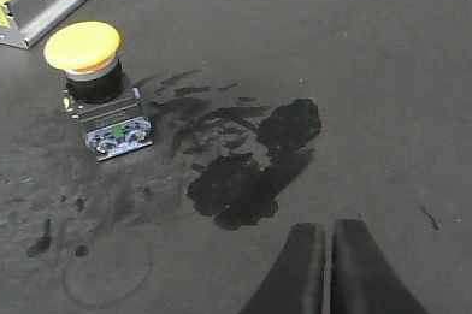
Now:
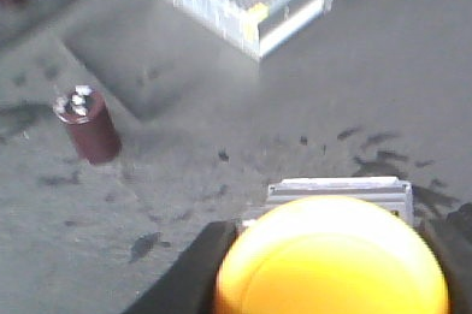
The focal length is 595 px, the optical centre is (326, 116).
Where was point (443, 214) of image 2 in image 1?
[256, 124]
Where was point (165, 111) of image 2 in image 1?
out of view
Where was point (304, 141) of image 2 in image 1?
hidden
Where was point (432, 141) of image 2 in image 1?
[233, 66]
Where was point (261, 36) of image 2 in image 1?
[22, 23]
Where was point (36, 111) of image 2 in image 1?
out of view
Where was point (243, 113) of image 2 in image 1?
[13, 100]
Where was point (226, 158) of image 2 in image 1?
out of view
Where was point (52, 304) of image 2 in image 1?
out of view
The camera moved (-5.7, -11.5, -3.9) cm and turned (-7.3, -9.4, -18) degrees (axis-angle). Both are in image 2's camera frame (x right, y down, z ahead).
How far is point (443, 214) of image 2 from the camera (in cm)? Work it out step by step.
Same point in image 1: (256, 124)
Lens distortion: small
With the camera's turn undone = (256, 124) rotated by (7.3, 9.4, 18) degrees = (365, 42)
Disparity in y = 42 - 214 = -172 px
Pixels from centre = 42 - 116 = -74 px
Depth = (focal length · move down - pixels from centre · move ahead) / disparity = (595 · (-11.5) - (-74) · (-3.9)) / (-172) = (-6842.5 - 288.6) / (-172) = -7131.1 / (-172) = 41.5 cm
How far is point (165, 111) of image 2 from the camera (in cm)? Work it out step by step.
Same point in image 1: out of view, so can't triangulate
Depth ≈ 46.0 cm
